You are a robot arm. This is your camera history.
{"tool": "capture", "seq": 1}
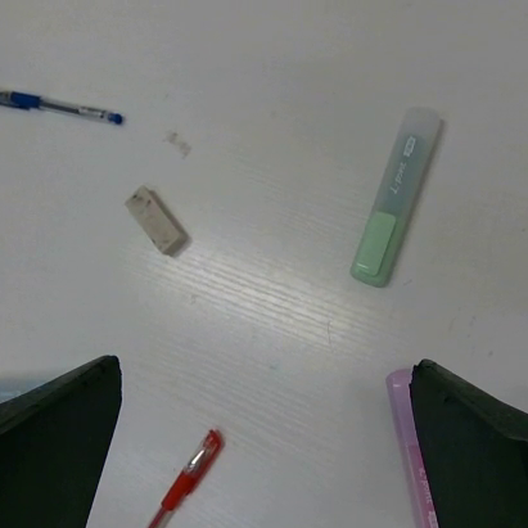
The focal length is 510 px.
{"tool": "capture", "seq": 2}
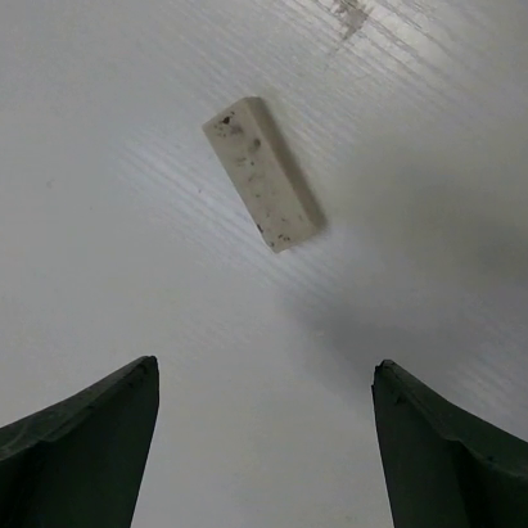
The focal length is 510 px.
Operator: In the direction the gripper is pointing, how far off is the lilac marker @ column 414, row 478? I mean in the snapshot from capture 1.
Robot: 3.5 cm
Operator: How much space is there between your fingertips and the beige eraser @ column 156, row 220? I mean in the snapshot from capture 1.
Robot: 25.6 cm
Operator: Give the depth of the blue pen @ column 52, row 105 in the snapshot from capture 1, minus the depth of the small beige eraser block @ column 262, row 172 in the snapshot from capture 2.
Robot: 24.4 cm
